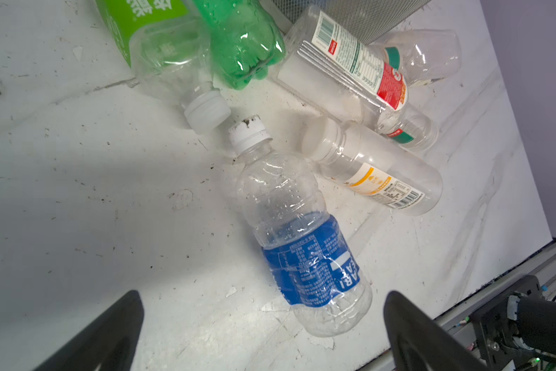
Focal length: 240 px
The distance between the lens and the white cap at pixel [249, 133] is 18.4 centimetres.
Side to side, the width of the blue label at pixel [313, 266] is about 5.9 centimetres.
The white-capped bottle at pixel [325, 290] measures 5.5 centimetres across.
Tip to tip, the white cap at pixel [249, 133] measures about 2.9 centimetres.
